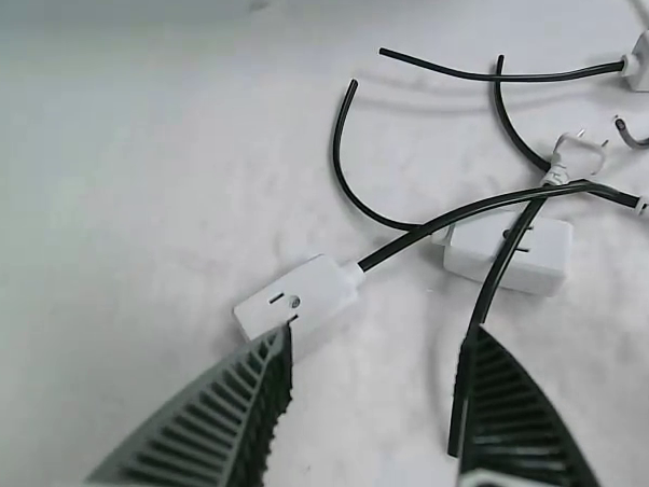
Query: distance from camera to the white socket at 295,297? (Unit: centimeters) Just the number.
Result: 18
Query: distance from camera to pixel 138,117? (Unit: centimeters) Just the number.
Result: 25
Query: distance from camera to pixel 118,91? (Unit: centimeters) Just the number.
Result: 26
Query: distance from camera to pixel 68,269? (Unit: centimeters) Just the number.
Result: 21
Query: distance from camera to pixel 169,105? (Unit: centimeters) Just the number.
Result: 25
